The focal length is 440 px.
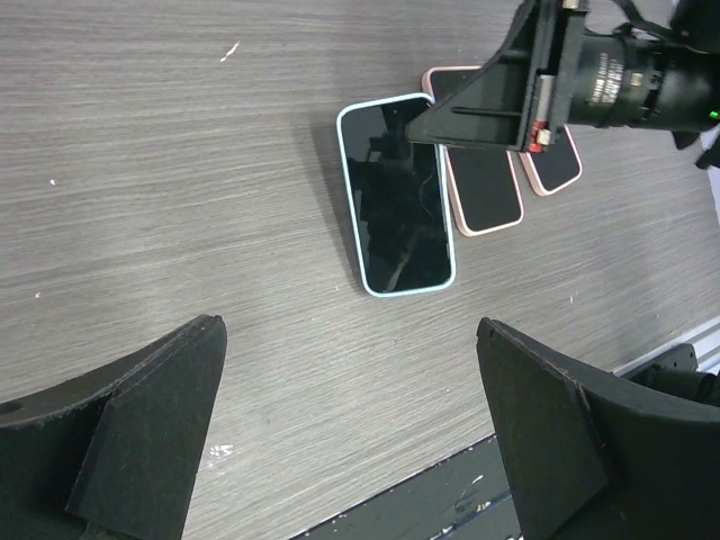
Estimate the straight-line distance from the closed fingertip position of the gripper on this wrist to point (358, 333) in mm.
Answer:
222

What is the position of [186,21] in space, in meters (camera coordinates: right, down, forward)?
(-0.131, -0.188, 0.327)

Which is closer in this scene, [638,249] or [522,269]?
[522,269]

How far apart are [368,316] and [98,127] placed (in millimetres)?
242

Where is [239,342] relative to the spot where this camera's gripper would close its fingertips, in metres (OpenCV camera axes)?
(-0.087, 0.033, 0.176)

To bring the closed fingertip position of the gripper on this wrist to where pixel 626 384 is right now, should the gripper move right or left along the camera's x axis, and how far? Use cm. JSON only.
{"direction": "right", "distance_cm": 5.7}

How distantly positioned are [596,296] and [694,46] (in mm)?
308

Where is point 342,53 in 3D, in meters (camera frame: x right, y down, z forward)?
(-0.016, -0.192, 0.385)

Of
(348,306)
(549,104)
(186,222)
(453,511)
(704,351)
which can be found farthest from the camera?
(704,351)

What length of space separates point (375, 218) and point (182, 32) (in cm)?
20.0

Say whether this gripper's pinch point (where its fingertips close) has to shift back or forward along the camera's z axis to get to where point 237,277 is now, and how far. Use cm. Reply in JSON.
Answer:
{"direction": "forward", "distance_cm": 18.0}

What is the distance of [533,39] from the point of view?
27.8 cm

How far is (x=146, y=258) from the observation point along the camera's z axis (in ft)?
0.990

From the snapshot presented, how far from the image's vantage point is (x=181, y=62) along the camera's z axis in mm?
323

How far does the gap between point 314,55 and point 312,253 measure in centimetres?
16.9

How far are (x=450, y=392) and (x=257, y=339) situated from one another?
0.187 meters

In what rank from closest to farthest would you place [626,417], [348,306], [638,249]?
[626,417] < [348,306] < [638,249]

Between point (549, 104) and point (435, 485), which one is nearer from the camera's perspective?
point (549, 104)

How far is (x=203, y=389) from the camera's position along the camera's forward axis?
0.126 metres

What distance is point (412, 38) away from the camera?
0.421 m

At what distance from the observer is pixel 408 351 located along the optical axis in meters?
0.390

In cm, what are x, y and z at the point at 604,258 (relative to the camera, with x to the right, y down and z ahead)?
(29.1, -1.7, 52.4)

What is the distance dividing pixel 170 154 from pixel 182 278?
0.293 feet

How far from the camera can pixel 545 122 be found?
288 millimetres

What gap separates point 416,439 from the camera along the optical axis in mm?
386

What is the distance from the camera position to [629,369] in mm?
528

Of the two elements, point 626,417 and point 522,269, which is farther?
point 522,269
